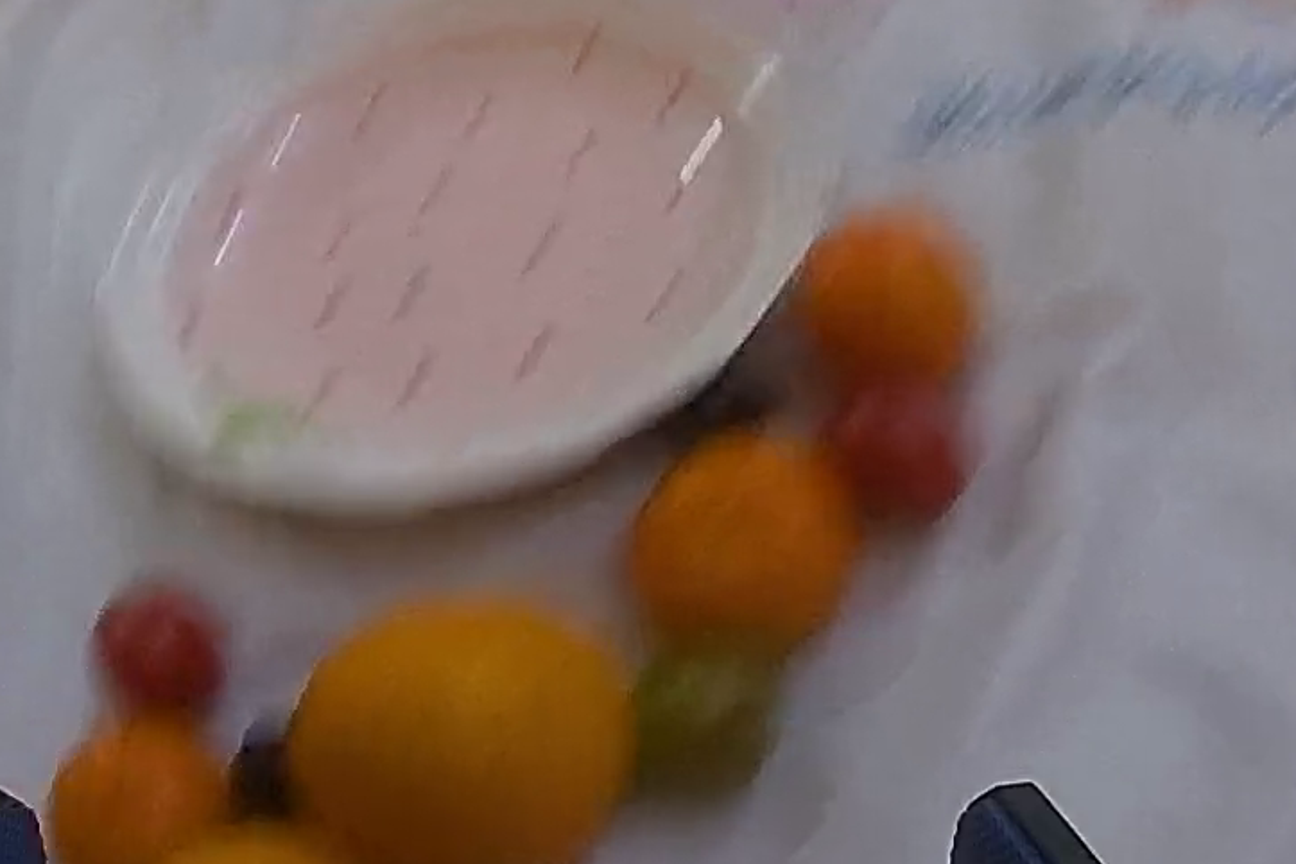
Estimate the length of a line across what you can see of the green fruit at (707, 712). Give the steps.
True size ≈ 2.8 cm
Edge pixels: (707, 648), (707, 794)
Size in the image = 794 − 648 = 146 px
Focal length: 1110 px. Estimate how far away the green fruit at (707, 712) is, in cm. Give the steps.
Depth = focal length × true size ÷ size in the image = 1110 × 2.8 ÷ 146 = 21.3 cm
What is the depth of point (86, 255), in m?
0.327
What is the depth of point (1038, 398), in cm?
22.3
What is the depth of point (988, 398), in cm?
23.0
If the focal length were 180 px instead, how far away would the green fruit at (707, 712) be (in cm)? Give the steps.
Depth = focal length × true size ÷ size in the image = 180 × 2.8 ÷ 146 = 3.5 cm
